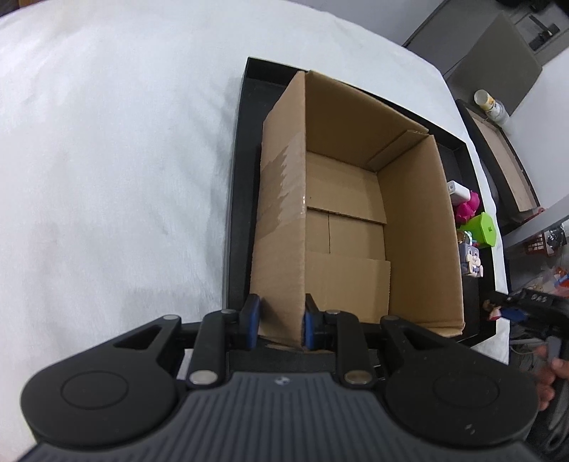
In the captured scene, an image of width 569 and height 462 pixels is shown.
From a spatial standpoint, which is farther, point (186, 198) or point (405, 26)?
point (405, 26)

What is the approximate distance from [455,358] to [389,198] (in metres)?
0.225

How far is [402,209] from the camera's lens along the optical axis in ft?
0.801

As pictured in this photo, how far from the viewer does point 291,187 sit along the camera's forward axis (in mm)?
151

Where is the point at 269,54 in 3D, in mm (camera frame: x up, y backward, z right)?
(269, -324, -16)

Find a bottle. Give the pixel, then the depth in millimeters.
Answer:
(491, 107), 582 millimeters

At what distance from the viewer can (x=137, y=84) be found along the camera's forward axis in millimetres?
241

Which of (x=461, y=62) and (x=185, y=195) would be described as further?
(x=461, y=62)

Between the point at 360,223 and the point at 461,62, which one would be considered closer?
the point at 360,223

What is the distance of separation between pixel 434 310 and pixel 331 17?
602 millimetres

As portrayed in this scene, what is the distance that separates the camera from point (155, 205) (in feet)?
0.703

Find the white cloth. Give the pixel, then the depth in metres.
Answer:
[107, 178], 0.204 metres

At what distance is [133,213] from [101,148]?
0.271 ft

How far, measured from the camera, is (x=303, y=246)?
13.3 cm

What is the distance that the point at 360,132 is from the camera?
230mm

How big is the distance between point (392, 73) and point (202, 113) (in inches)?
15.84

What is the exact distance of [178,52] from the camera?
0.273m

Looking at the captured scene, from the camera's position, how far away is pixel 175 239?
213mm

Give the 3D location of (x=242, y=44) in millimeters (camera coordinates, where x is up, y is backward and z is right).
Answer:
(285, -314, -55)

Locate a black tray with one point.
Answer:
[238,199]
